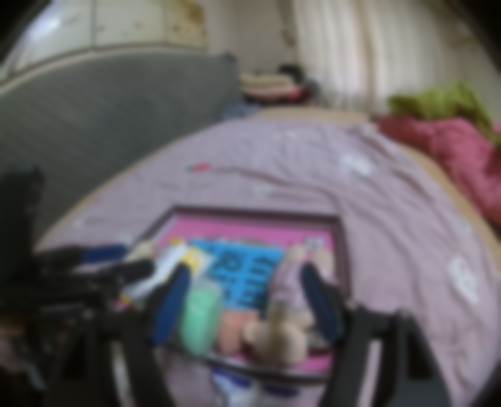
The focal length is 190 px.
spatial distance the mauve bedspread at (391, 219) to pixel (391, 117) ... 29.2 in
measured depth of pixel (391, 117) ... 25.3 in
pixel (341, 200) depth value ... 12.7 in
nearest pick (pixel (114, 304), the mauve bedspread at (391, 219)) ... pixel (114, 304)
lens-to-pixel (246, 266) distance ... 9.8 in
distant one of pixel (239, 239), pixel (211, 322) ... pixel (239, 239)
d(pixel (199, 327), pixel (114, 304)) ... 5.6 in
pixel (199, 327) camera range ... 5.0 in
